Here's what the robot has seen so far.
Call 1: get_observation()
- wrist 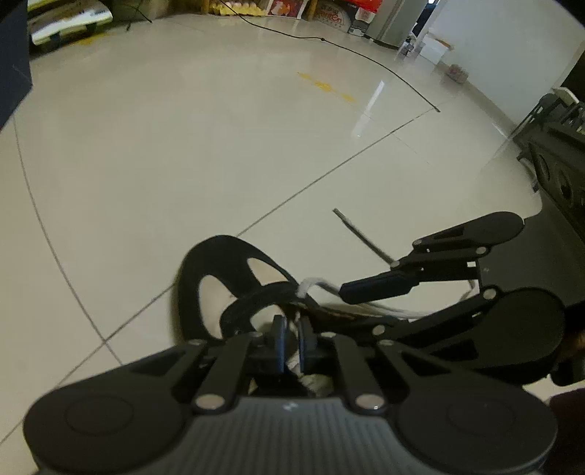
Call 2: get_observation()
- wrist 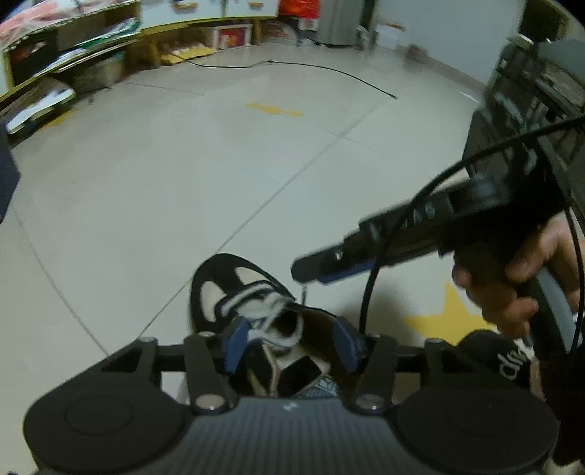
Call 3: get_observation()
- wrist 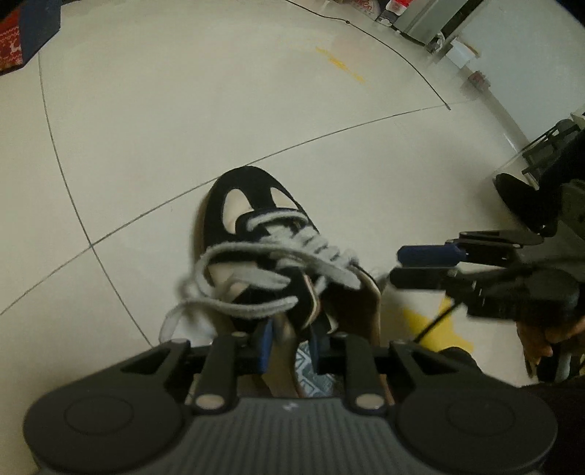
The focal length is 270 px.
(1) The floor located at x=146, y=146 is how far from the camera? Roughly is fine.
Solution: 25 centimetres
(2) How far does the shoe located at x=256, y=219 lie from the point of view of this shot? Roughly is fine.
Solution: 20 centimetres
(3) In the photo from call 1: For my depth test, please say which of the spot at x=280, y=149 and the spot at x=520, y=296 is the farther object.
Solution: the spot at x=280, y=149
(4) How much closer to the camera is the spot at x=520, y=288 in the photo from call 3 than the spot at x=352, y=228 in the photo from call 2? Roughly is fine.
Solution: 26 centimetres
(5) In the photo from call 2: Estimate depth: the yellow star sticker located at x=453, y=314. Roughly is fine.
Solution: 32 centimetres
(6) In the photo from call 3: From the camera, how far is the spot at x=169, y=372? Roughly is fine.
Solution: 7 centimetres
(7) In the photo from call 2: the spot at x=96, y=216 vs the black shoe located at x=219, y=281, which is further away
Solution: the spot at x=96, y=216
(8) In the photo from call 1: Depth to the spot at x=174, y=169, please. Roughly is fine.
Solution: 27 centimetres
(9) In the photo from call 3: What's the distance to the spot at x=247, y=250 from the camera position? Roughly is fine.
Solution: 19 centimetres
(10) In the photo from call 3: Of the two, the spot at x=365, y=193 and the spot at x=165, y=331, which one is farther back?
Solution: the spot at x=365, y=193
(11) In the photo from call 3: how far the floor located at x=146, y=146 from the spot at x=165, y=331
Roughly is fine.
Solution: 20 centimetres
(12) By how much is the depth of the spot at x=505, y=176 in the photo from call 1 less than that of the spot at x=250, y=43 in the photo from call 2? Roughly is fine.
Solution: 57 centimetres
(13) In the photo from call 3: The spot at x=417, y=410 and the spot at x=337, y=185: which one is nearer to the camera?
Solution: the spot at x=417, y=410
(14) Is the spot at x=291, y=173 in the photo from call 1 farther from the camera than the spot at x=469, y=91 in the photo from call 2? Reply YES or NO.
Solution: NO
